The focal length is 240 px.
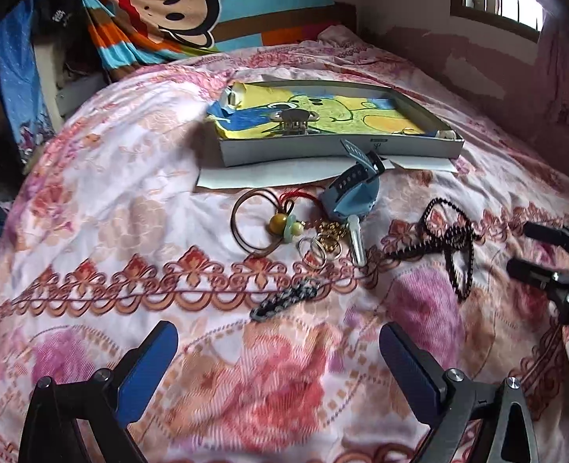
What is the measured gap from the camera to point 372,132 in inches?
12.83

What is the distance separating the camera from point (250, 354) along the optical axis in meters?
0.13

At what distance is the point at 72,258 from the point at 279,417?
205 millimetres

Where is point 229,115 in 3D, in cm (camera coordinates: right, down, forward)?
(-8.3, -18.2, 33.8)

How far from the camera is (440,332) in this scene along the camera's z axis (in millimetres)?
128

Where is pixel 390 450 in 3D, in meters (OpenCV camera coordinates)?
(0.059, 0.114, 0.080)

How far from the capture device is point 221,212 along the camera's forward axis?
0.666ft

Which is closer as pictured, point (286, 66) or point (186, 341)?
point (186, 341)

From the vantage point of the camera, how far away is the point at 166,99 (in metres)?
0.35

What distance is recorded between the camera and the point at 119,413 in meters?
0.04

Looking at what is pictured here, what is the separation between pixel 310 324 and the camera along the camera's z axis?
0.528ft

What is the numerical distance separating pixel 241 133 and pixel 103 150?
19.5 centimetres

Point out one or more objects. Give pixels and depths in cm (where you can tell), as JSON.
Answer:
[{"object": "window", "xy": [498, 4]}, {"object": "gold chain", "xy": [330, 230]}, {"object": "black-and-white braided bracelet", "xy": [286, 300]}, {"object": "silver hair clip", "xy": [355, 240], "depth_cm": 22.8}, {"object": "shallow grey box", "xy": [341, 149]}, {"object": "blue watch", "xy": [355, 193]}]

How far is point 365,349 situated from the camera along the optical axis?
14.1 centimetres

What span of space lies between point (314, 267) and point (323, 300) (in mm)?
32

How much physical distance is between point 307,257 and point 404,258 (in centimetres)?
8.5

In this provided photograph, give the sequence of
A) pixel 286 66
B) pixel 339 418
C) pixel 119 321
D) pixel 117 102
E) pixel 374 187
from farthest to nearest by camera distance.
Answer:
1. pixel 286 66
2. pixel 117 102
3. pixel 374 187
4. pixel 119 321
5. pixel 339 418

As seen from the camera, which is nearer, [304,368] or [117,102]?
[304,368]
